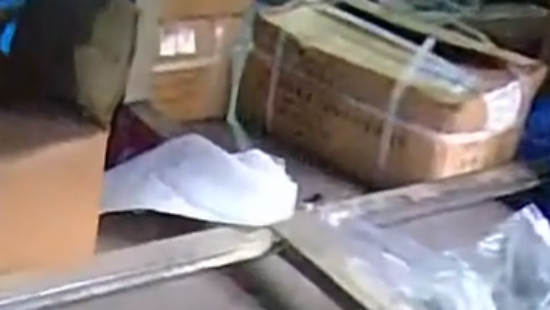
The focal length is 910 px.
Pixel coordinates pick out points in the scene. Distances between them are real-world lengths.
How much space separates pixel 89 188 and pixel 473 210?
0.48 meters

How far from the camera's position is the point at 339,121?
1256mm

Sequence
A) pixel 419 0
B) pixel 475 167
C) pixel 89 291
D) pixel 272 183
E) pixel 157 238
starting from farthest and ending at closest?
1. pixel 419 0
2. pixel 475 167
3. pixel 272 183
4. pixel 157 238
5. pixel 89 291

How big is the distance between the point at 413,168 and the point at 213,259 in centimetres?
39.4

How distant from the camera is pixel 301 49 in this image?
1.19 metres

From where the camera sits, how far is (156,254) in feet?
3.00

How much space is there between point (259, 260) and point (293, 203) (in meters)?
0.09

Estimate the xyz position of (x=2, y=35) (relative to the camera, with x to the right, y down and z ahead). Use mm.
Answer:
(-275, -122, 895)

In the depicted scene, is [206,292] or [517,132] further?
[517,132]

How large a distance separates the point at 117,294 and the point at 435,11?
94.1 cm

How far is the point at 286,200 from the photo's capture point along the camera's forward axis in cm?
102.7

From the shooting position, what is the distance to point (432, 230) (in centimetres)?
107.2

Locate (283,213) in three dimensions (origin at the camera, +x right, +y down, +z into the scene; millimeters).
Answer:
(8, 64, 995)

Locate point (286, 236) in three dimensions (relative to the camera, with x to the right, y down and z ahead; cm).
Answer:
(1.1, 8.5, 95.9)

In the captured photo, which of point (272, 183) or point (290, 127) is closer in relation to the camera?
point (272, 183)

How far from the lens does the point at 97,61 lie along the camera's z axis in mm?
840

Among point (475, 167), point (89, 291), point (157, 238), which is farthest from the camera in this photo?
point (475, 167)

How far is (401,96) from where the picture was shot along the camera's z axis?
1.15 metres

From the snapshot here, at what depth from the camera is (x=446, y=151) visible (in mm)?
1148

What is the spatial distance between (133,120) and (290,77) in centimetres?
21.3

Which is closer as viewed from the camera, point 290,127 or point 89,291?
point 89,291

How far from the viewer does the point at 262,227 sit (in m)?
0.96

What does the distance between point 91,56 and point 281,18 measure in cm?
46.2
